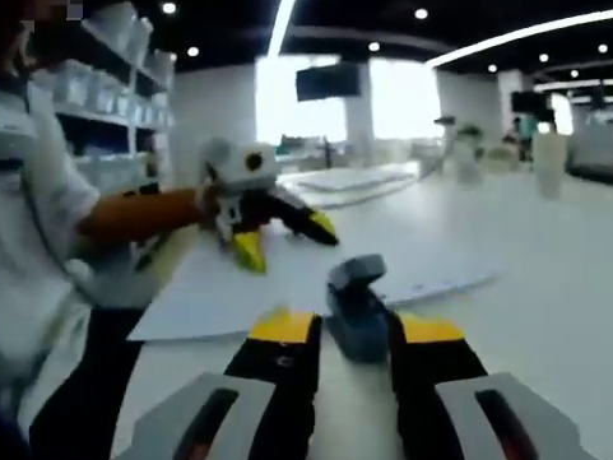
Prompt: Find the distance between pixel <453, 98> and the camera. A rough figure will do. Reply in plain English.
Response: It's about 4.4 meters away.

Prompt: Find the distance between pixel <129, 170> and the camera. A rough figure will do. Reply in plain English.
Response: It's about 1.9 meters away.

Prompt: Find the distance between pixel <168, 86> and the camera. A rough figure will do. Reply in plain English.
Response: It's about 2.9 meters away.

Prompt: Find the distance between pixel <311, 221> and the camera. A rough figure will do. Reply in plain English.
Response: It's about 0.3 meters away.

